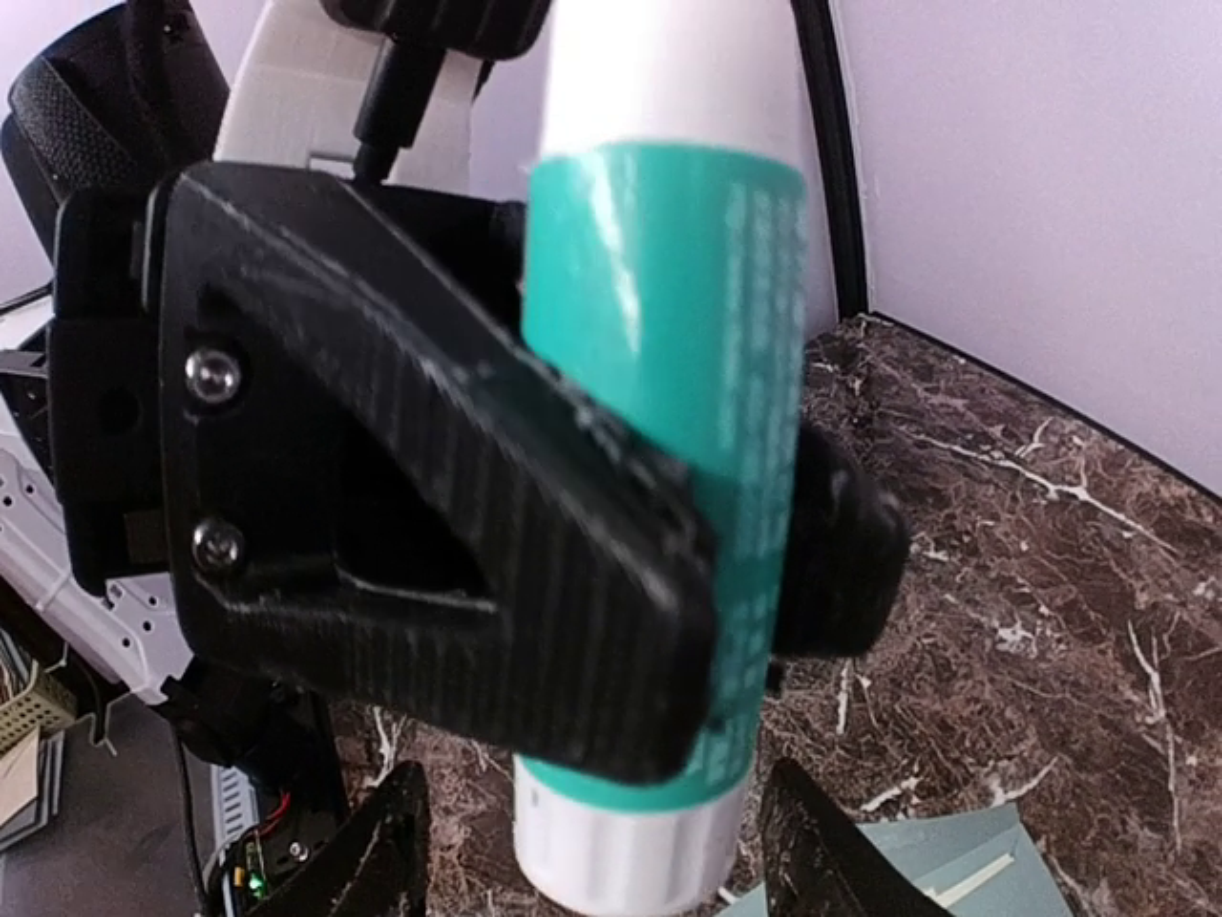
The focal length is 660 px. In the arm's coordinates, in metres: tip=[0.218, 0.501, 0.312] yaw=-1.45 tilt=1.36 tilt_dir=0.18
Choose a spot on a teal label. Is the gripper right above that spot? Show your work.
Teal label: at (663, 249)
Where the gripper would land: (595, 792)
Error right in the image ≈ 0.025 m
Error up in the image ≈ 0.000 m
Image right, in the arm's axes = (cos(yaw), sin(yaw)) = (cos(-1.45), sin(-1.45)) = (0.121, -0.993)
Image up, in the arm's axes = (-sin(yaw), cos(yaw)) = (0.993, 0.121)
Move = error right * image right + error up * image up = 0.025 * (0.121, -0.993) + 0.000 * (0.993, 0.121) = (0.003, -0.025) m
Target = tip + move = (0.218, 0.501) + (0.003, -0.025) = (0.221, 0.476) m
Distance to move = sqrt(0.003^2 + (-0.025)^2) = 0.025 m
Lined up (within 0.02 m)? 0.025 >= 0.02, so no
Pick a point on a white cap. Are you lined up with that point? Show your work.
White cap: at (604, 864)
Where the gripper would land: (595, 792)
Error right in the image ≈ 0.010 m
Error up in the image ≈ -0.024 m
Image right, in the arm's axes = (cos(yaw), sin(yaw)) = (cos(-1.45), sin(-1.45)) = (0.121, -0.993)
Image up, in the arm's axes = (-sin(yaw), cos(yaw)) = (0.993, 0.121)
Move = error right * image right + error up * image up = 0.010 * (0.121, -0.993) + (-0.024) * (0.993, 0.121) = (-0.023, -0.013) m
Target = tip + move = (0.218, 0.501) + (-0.023, -0.013) = (0.195, 0.488) m
Distance to move = sqrt((-0.023)^2 + (-0.013)^2) = 0.026 m
Lined up (within 0.02 m)? 0.026 >= 0.02, so no
